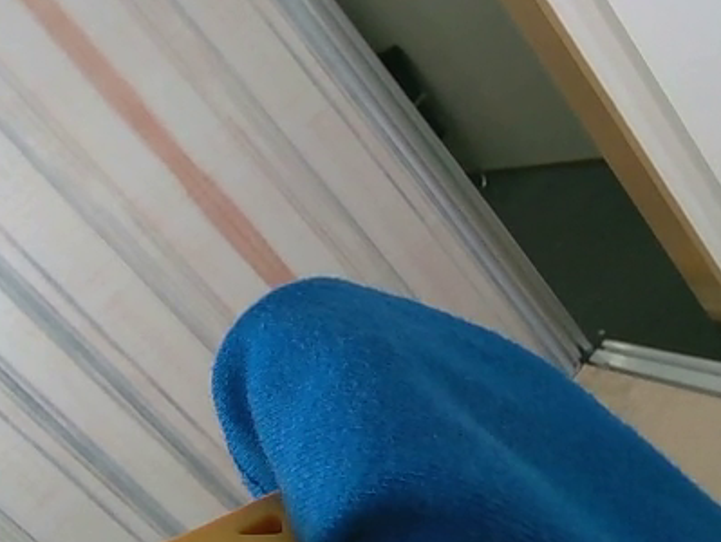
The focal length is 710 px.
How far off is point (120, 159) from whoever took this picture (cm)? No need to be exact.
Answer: About 79cm from the camera.
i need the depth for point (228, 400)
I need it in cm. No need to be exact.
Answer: Depth: 9cm.
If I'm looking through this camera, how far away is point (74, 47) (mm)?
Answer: Point (74, 47) sits about 758mm away.
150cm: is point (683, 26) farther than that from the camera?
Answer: no
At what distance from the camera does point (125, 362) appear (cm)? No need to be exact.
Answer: That's 80cm.
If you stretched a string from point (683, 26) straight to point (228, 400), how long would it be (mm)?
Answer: Just about 634mm.
